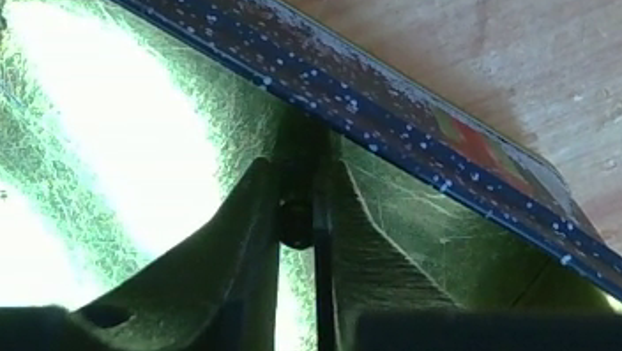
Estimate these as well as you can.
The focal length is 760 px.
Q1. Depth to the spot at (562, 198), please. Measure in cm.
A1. Roughly 14.0 cm from the viewpoint.

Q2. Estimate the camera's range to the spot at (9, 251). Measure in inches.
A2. The camera is 6.8 in from the spot at (9, 251).

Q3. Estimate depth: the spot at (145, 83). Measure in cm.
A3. It's 15.7 cm away.

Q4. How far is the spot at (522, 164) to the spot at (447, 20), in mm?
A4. About 33 mm, straight-line.

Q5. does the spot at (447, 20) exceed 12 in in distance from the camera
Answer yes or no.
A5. No.

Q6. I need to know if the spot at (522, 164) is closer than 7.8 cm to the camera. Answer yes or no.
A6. No.

